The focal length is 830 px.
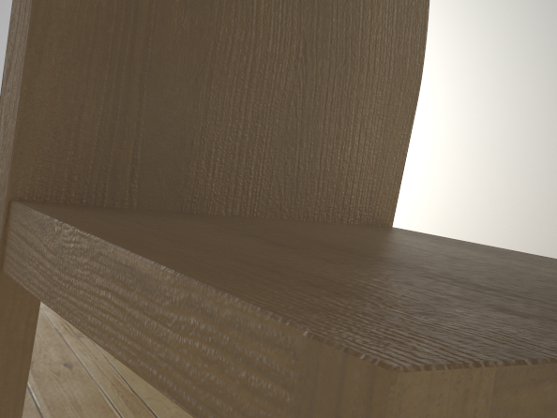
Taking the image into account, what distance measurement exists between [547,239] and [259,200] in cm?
472

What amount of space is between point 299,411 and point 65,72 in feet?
1.22

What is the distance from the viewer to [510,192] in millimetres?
5413

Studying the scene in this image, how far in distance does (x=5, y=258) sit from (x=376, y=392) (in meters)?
0.39

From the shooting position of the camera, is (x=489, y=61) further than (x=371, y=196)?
Yes

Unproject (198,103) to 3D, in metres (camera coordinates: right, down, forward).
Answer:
(-0.06, -0.08, 0.61)

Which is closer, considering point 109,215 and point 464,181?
point 109,215

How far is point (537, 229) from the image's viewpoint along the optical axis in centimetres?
517

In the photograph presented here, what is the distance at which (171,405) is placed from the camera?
1.56 m

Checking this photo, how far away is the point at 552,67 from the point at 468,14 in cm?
100

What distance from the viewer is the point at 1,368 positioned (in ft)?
1.87

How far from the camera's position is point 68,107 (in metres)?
0.56

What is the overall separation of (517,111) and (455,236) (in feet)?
3.24

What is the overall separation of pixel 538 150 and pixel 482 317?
16.9 feet

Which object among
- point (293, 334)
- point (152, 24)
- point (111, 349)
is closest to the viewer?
point (293, 334)

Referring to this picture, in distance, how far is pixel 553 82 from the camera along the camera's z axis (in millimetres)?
5152

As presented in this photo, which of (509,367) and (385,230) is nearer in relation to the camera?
(509,367)

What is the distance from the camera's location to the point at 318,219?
703 millimetres

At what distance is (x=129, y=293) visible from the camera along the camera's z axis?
1.20 feet

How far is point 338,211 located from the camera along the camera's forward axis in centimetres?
71

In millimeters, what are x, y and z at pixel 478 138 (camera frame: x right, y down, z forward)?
(1359, -483, 5748)

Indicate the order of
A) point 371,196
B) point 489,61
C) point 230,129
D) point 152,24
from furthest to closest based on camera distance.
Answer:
1. point 489,61
2. point 371,196
3. point 230,129
4. point 152,24

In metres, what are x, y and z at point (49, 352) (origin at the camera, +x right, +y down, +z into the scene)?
(-0.50, 0.32, 1.80)
